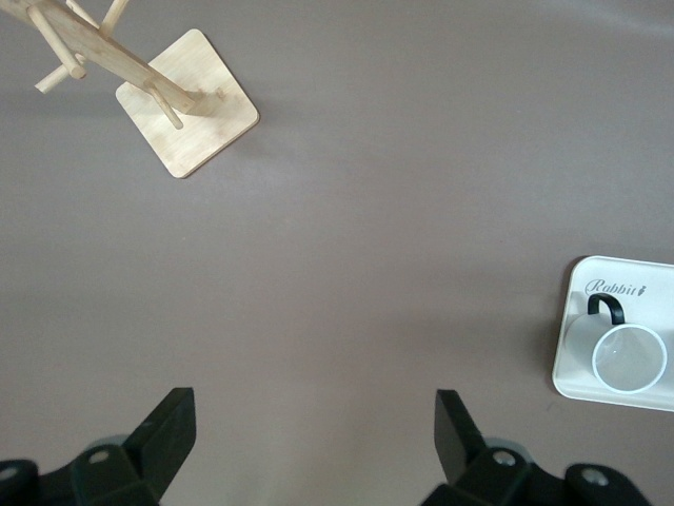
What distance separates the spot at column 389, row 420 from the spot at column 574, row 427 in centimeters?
29
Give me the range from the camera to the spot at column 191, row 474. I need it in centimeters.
67
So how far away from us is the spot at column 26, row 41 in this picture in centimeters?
61
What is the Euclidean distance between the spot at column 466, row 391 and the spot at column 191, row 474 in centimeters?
47
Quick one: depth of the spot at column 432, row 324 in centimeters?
63
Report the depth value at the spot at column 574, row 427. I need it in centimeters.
63
